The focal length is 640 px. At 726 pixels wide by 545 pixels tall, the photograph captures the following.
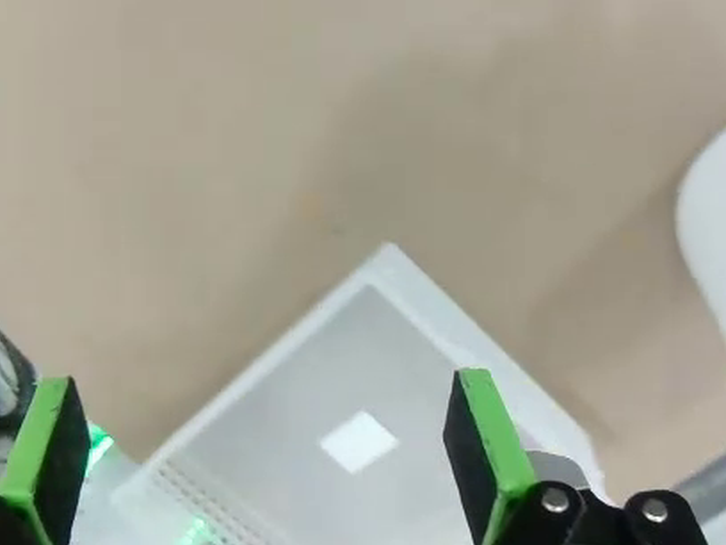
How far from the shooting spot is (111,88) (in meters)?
0.380

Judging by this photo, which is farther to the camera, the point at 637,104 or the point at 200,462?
the point at 200,462

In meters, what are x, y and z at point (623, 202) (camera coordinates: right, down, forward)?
(0.149, -0.038, 0.349)

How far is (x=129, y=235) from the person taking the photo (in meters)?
0.423

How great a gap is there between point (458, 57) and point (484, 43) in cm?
1.7

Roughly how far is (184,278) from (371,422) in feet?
0.533

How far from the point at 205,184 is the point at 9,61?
0.560 feet

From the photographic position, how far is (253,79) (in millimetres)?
360

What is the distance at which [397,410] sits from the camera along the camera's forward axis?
437mm

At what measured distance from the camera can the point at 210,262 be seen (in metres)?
0.419

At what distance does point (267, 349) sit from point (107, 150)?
0.172 m

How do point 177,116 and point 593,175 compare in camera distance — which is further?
point 177,116

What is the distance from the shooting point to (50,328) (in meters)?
0.476

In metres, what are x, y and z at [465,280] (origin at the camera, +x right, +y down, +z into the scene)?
(0.062, 0.005, 0.388)

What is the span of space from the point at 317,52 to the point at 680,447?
356mm

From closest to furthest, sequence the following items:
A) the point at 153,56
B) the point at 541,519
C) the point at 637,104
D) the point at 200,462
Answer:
the point at 541,519 < the point at 637,104 < the point at 153,56 < the point at 200,462

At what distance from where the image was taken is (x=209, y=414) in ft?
1.270

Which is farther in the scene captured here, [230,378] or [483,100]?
[230,378]

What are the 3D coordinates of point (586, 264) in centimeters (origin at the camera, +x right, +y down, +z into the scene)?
(13.2, -0.4, 36.9)

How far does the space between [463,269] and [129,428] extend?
1.004 ft

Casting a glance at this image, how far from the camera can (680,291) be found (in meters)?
0.364

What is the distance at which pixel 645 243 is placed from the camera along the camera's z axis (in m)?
0.356

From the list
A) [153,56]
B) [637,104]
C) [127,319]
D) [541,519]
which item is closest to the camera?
[541,519]
